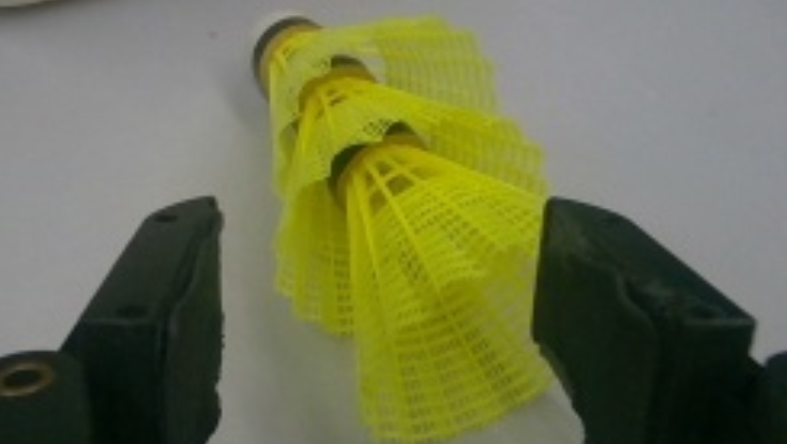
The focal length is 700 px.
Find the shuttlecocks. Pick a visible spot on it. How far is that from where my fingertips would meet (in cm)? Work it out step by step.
Where the fingertips would meet: pixel (375, 246), depth ≈ 11.2 cm
Shuttlecocks: pixel (412, 220), depth ≈ 14.1 cm
Forward = object depth - fingertip depth = 14.1 - 11.2 = 2.9 cm
Right of the fingertips ≈ 1.0 cm
Down from the fingertips ≈ -0.4 cm
Distance = sqrt(forward^2 + right^2 + down^2) = sqrt(2.9^2 + 1.0^2 + (-0.4)^2) = 3.1 cm
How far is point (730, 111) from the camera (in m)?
0.241
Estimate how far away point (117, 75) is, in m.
0.231
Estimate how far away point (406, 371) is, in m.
0.159
